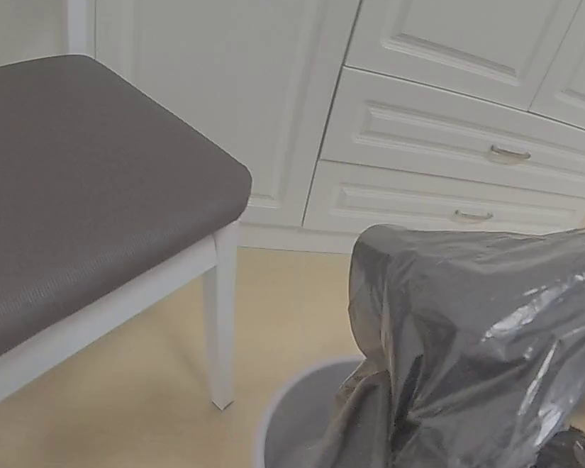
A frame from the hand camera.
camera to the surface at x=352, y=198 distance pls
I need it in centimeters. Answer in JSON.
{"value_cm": 75.3}

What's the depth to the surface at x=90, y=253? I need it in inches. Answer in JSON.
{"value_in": 8.6}

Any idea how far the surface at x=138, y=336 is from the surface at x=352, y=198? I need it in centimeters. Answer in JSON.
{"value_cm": 48.2}

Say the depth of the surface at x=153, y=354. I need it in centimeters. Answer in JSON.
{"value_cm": 63.1}

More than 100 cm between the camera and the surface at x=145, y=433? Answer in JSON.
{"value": false}

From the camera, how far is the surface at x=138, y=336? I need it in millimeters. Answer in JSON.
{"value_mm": 650}

